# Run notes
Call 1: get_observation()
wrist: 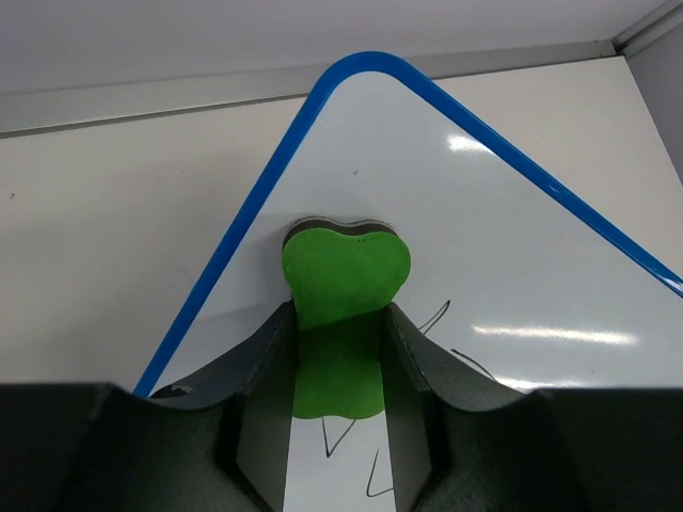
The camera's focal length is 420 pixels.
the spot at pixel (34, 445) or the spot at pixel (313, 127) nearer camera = spot at pixel (34, 445)
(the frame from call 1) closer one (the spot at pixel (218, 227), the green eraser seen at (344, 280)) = green eraser seen at (344, 280)
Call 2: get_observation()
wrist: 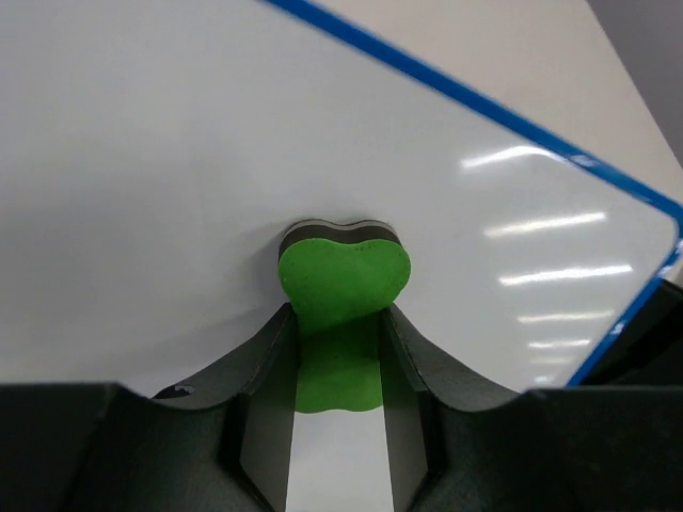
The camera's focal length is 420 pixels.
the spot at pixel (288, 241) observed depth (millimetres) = 123
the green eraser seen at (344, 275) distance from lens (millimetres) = 124
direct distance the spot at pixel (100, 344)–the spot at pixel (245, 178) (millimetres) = 71
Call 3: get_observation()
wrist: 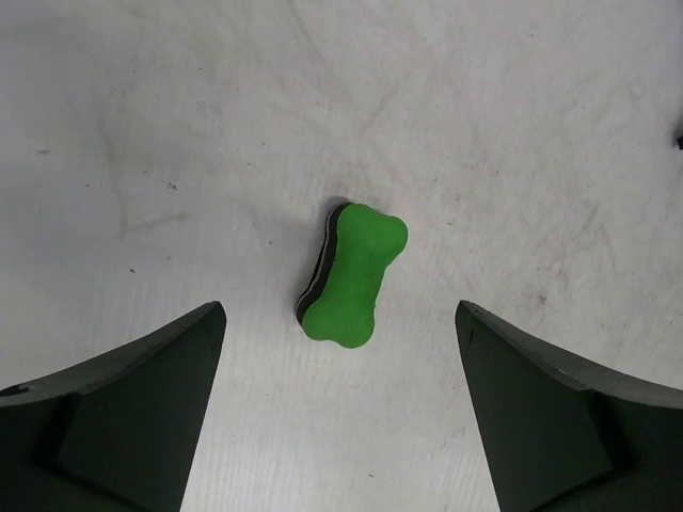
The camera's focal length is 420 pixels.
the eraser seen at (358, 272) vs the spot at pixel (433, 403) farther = spot at pixel (433, 403)
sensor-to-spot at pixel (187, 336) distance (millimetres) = 117
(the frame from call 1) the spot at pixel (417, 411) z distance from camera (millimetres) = 78
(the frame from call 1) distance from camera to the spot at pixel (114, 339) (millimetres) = 207
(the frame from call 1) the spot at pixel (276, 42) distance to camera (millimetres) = 282
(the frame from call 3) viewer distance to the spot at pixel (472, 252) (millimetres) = 252
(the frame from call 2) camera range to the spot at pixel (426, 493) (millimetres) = 74
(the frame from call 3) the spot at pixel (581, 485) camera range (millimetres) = 74
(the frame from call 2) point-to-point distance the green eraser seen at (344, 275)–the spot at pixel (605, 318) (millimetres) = 127
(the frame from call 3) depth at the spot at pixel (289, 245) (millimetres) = 213
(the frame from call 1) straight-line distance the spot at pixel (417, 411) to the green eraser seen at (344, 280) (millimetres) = 57
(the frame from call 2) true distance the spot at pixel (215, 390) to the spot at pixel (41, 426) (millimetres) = 42
